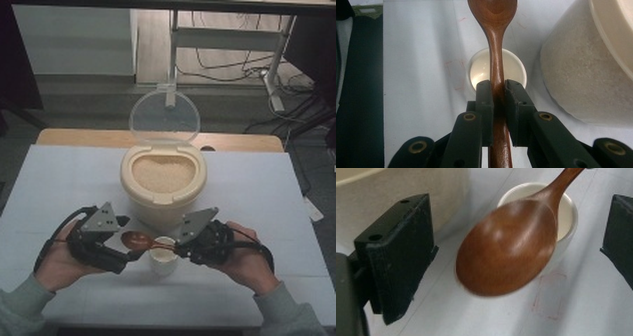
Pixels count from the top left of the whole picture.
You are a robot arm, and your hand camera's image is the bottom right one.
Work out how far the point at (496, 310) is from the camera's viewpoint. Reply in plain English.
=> The distance from the camera to the point at (496, 310) is 23.1 centimeters.
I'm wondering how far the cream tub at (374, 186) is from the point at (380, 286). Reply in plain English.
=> The distance separating the point at (380, 286) and the cream tub at (374, 186) is roughly 10.5 centimeters.
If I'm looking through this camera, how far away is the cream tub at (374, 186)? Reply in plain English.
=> The distance from the camera to the cream tub at (374, 186) comes out to 16.1 centimeters.
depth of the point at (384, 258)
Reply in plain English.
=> The point at (384, 258) appears at a camera distance of 7.6 centimeters.
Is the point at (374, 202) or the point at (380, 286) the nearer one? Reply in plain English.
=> Of the point at (374, 202) and the point at (380, 286), the shallower in depth is the point at (380, 286).
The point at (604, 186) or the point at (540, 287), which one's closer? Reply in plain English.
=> Depth-wise, of the point at (540, 287) and the point at (604, 186), the nearer is the point at (540, 287).
